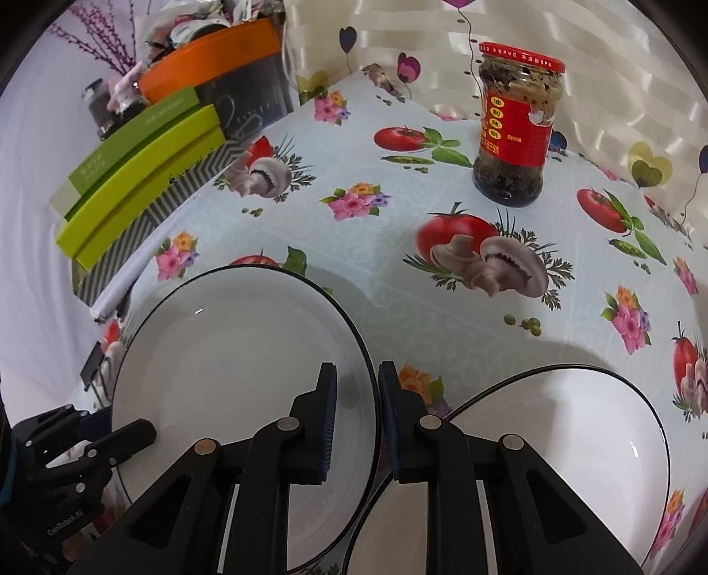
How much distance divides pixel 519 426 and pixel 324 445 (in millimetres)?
90

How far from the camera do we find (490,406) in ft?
0.31

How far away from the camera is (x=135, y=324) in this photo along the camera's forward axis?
0.20 m

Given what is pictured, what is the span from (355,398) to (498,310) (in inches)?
3.90

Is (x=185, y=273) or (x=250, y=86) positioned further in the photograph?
(x=250, y=86)

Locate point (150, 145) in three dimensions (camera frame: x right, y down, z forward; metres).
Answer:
(-0.257, -0.196, 0.230)

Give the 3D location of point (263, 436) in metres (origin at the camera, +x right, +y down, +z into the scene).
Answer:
(-0.026, 0.040, 0.069)

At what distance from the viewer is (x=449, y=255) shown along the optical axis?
0.18 metres

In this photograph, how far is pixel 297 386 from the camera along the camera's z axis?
13.8 cm

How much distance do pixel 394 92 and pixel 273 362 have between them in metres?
0.40

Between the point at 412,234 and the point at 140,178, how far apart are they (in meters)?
0.33

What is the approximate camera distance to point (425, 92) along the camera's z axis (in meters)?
0.29

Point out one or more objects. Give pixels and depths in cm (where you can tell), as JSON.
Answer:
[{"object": "orange container", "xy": [212, 58]}, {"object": "red-lidded chili sauce jar", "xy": [515, 128], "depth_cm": 14.0}]

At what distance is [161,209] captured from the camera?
28.7 cm

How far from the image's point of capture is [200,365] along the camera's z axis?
15.3cm

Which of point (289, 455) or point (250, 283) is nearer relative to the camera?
point (289, 455)

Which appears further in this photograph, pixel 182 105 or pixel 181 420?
pixel 182 105

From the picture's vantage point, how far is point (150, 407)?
13.8cm
